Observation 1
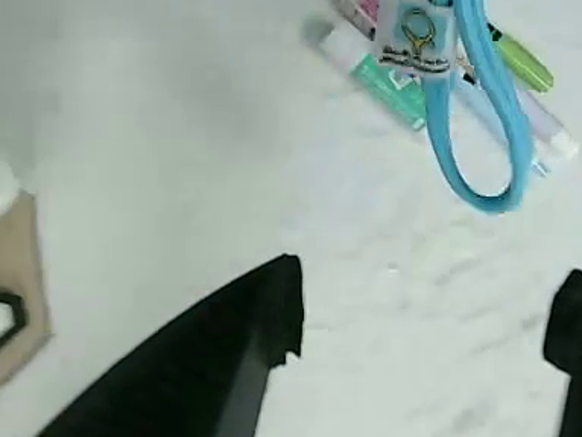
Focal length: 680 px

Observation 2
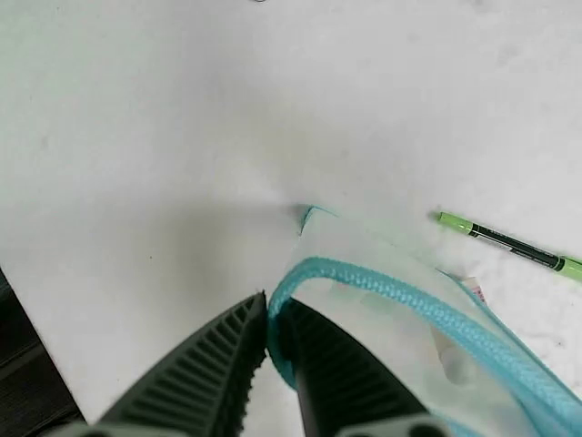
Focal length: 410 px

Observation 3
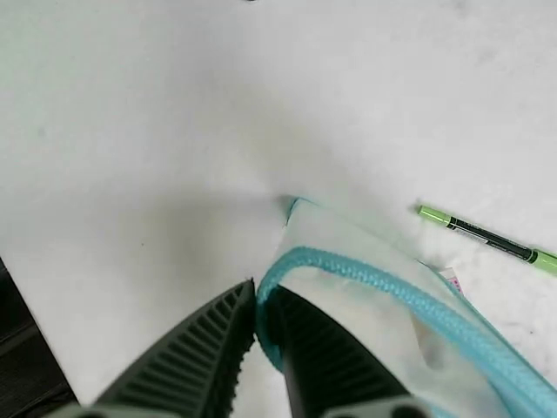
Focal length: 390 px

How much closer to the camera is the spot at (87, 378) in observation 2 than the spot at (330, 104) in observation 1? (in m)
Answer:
0.068 m
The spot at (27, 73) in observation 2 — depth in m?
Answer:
0.317 m
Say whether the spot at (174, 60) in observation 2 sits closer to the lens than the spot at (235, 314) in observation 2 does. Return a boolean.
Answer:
False
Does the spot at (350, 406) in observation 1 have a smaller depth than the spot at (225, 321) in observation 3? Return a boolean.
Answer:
False
